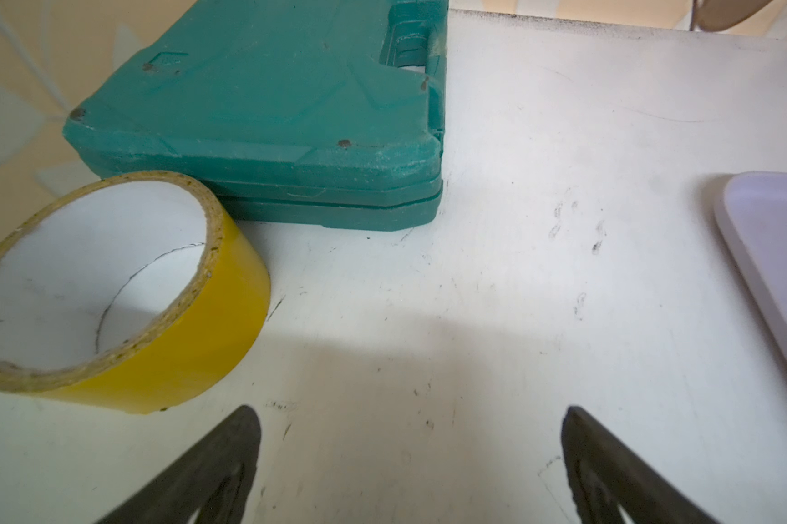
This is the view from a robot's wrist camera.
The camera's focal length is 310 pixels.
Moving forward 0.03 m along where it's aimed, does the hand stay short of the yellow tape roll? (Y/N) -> Y
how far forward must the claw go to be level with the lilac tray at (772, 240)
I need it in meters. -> 0.098
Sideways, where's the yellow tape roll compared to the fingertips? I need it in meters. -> left 0.159
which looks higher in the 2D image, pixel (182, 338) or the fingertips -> pixel (182, 338)
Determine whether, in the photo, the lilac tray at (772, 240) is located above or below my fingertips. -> above
